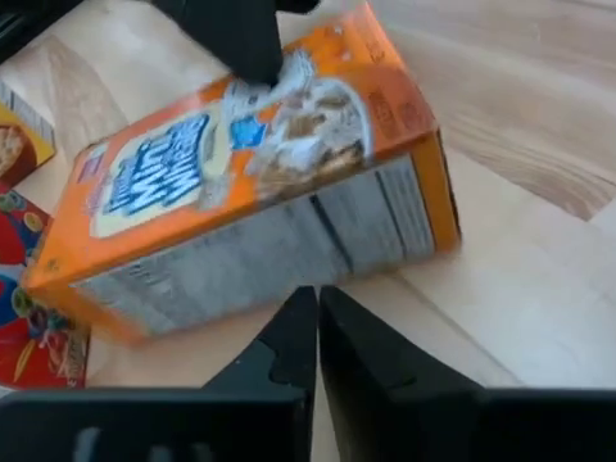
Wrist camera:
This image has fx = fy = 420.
**camera to the spot at (279, 68) distance pls
Give it in millimeters.**
Approx. 145 mm.

**How far away from the viewer does the spot at (256, 170) sit, in millimeters?**
Approx. 112 mm.

**How much distance separates the camera from the spot at (564, 89), in millimeters?**
Approx. 142 mm.

